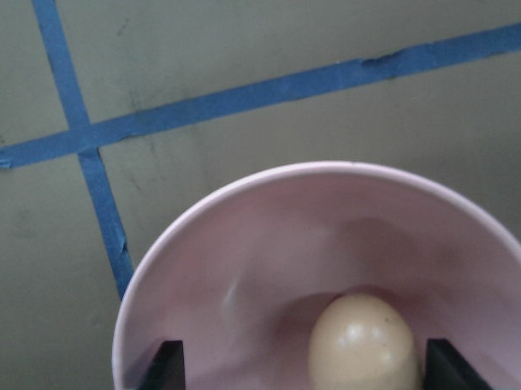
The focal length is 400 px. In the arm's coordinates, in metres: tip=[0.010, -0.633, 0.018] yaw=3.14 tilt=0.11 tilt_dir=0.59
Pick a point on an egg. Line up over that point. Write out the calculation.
Egg: pixel (364, 361)
Spot straight below the gripper: (302, 338)
Error right in the image ≈ 0.022 m
Error up in the image ≈ 0.008 m (measured parallel to the ground, though from here the point appears below the landing spot)
Image right, in the arm's axes = (cos(yaw), sin(yaw)) = (cos(3.14), sin(3.14)) = (-1.000, 0.002)
Image up, in the arm's axes = (-sin(yaw), cos(yaw)) = (-0.002, -1.000)
Move = error right * image right + error up * image up = 0.022 * (-1.000, 0.002) + 0.008 * (-0.002, -1.000) = (-0.022, -0.008) m
Target = tip + move = (0.010, -0.633) + (-0.022, -0.008) = (-0.012, -0.641) m
Distance to move = sqrt((-0.022)^2 + (-0.008)^2) = 0.023 m
Lined up before the move (within 0.02 m)? 0.023 >= 0.02, so no
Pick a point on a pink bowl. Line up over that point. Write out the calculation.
Pink bowl: pixel (238, 280)
Spot straight below the gripper: (302, 338)
Error right in the image ≈ -0.026 m
Error up in the image ≈ 0.026 m
Image right, in the arm's axes = (cos(yaw), sin(yaw)) = (cos(3.14), sin(3.14)) = (-1.000, 0.002)
Image up, in the arm's axes = (-sin(yaw), cos(yaw)) = (-0.002, -1.000)
Move = error right * image right + error up * image up = -0.026 * (-1.000, 0.002) + 0.026 * (-0.002, -1.000) = (0.026, -0.026) m
Target = tip + move = (0.010, -0.633) + (0.026, -0.026) = (0.036, -0.659) m
Distance to move = sqrt(0.026^2 + (-0.026)^2) = 0.037 m
Lined up before the move (within 0.02 m)? 0.037 >= 0.02, so no
